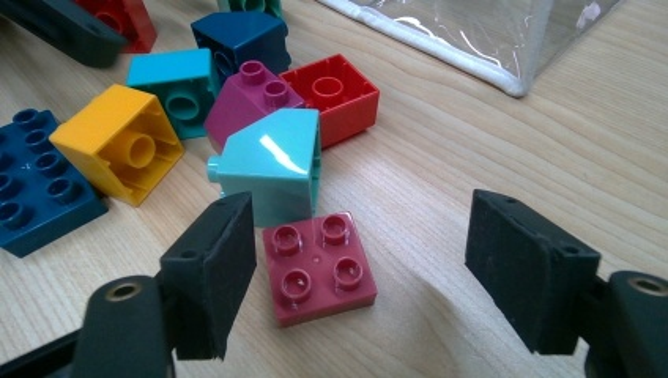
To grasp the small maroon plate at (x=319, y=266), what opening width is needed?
3.2 cm
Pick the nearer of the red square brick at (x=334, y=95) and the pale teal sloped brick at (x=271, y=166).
the pale teal sloped brick
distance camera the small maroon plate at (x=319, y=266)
11.0 cm
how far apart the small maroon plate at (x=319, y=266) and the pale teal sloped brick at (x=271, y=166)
3.5 cm
